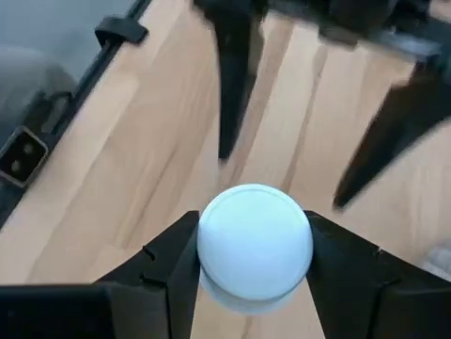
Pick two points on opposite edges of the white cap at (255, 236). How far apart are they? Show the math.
Physical span ≈ 3.9 cm
Opposite edges: (255, 185), (255, 312)
Apparent span = 312 − 185 = 127 px
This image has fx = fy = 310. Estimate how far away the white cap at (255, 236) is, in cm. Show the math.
Distance from the camera = focal length × physical span ÷ apparent span = 310 × 3.9 ÷ 127 = 9.5 cm
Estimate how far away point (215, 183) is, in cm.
28.8
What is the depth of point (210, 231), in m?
0.094
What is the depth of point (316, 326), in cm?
24.0
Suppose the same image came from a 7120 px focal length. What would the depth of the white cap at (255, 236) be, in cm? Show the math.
Distance from the camera = focal length × physical span ÷ apparent span = 7120 × 3.9 ÷ 127 = 218.6 cm
